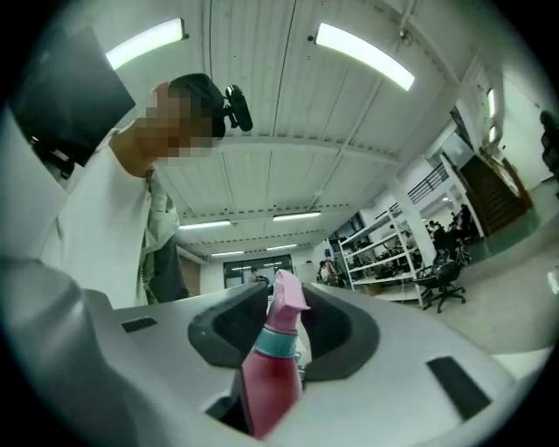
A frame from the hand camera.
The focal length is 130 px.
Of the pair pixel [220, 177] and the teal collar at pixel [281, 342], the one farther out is pixel [220, 177].
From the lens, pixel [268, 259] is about 4.94m away.
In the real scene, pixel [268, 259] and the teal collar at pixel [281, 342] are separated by 5.10m, point to point.
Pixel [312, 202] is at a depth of 3.29m.
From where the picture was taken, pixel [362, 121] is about 1.55m away.
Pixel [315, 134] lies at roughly 1.71m from the camera.
